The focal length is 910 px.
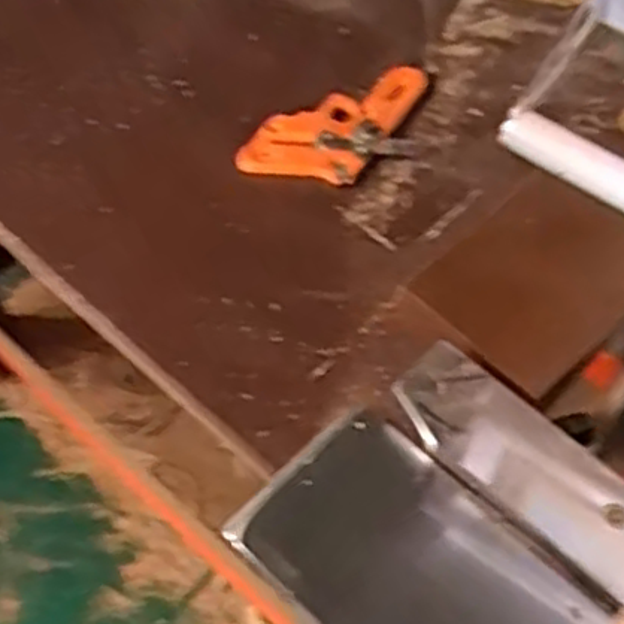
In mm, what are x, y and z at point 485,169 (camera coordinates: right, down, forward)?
(152, -124, 790)

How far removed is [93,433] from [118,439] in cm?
4.3

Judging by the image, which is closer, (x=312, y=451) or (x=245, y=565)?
(x=312, y=451)

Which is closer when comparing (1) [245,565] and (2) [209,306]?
(2) [209,306]

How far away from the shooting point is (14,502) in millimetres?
1527

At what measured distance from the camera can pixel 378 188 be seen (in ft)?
2.534

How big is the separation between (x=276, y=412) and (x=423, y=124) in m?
0.309

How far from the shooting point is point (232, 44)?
87.4cm

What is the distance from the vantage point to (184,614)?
4.614ft

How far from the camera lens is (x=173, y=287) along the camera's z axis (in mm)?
719

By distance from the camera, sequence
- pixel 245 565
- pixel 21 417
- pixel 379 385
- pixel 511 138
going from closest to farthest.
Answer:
pixel 511 138 → pixel 379 385 → pixel 245 565 → pixel 21 417

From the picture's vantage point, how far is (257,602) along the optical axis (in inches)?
55.15

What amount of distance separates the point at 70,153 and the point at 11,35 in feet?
0.508

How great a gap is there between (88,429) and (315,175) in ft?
3.071

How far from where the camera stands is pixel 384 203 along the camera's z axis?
766mm

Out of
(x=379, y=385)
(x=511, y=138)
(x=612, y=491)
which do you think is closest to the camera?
(x=511, y=138)

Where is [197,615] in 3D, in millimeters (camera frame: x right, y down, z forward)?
(-174, 468, 1405)

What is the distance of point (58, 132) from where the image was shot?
0.808 meters

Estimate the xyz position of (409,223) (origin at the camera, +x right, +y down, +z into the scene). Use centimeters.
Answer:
(8.2, -7.4, 75.7)

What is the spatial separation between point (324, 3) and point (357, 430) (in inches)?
17.91

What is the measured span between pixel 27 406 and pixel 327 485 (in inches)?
43.65

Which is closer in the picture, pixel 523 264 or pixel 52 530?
pixel 523 264

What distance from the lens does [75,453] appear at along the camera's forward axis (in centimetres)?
156.6
